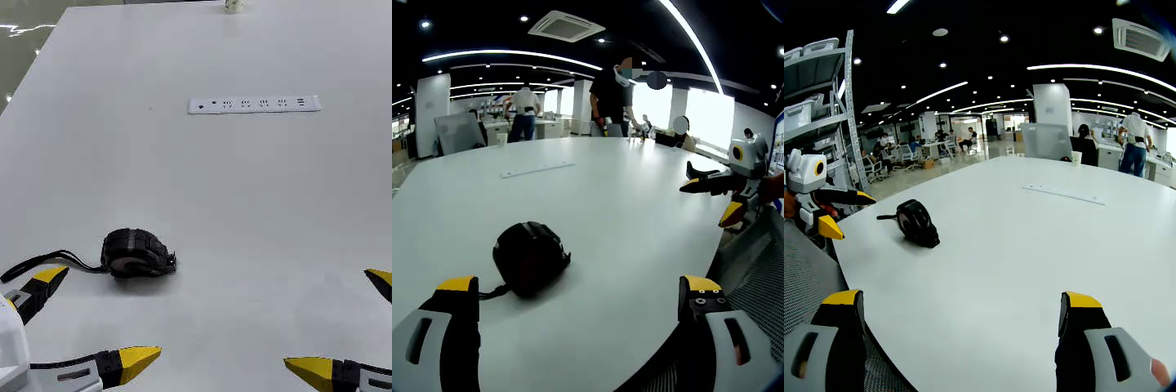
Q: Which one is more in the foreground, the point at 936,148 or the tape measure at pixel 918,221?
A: The tape measure at pixel 918,221.
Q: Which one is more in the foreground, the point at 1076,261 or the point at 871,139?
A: The point at 1076,261.
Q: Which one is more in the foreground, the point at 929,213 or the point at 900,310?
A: The point at 900,310.
